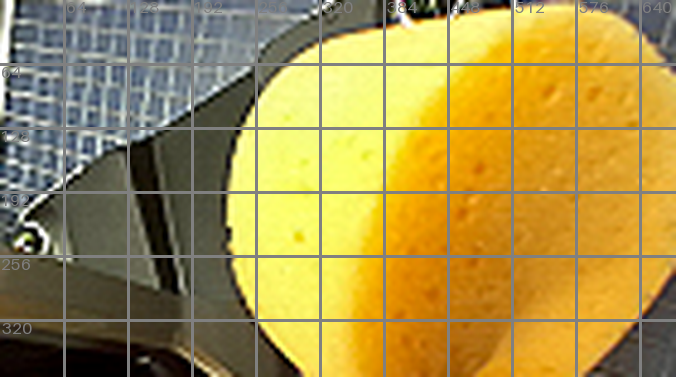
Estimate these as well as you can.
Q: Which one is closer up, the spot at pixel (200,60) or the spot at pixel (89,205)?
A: The spot at pixel (89,205)
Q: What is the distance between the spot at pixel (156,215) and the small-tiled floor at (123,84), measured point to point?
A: 47 cm
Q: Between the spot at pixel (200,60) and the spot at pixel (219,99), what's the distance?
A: 31 cm
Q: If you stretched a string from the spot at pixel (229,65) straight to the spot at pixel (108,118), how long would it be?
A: 30 cm
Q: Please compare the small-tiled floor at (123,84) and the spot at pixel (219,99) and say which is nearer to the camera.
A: The spot at pixel (219,99)
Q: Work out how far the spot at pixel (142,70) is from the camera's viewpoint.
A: 81 cm
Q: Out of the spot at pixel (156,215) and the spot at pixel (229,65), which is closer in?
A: The spot at pixel (156,215)
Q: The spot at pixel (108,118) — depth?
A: 84 cm
